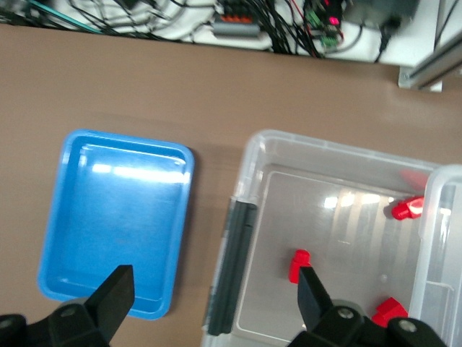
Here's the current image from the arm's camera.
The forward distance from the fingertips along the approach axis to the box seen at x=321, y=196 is 36.1 centimetres.
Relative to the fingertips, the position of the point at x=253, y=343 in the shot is lower.
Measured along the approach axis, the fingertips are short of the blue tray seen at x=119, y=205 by 38.8 centimetres.
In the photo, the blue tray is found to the left of the gripper.
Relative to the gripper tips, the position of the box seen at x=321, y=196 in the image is higher.
